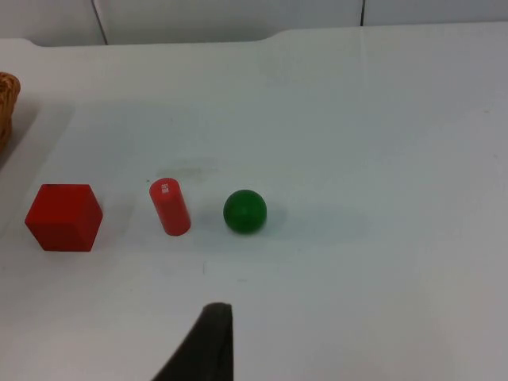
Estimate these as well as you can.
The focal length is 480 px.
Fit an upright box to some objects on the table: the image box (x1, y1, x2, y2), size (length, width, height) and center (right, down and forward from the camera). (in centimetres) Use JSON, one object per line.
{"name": "red cylinder", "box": [149, 178, 190, 236], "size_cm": [2.8, 2.4, 5.9], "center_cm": [-8.1, 2.0, 47.3]}
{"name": "red cube", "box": [25, 184, 102, 252], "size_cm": [5.1, 4.8, 4.8], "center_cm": [-18.4, 3.0, 48.2]}
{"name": "green ball", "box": [223, 190, 267, 234], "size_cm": [4.0, 3.3, 3.7], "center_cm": [-0.9, 2.6, 47.5]}

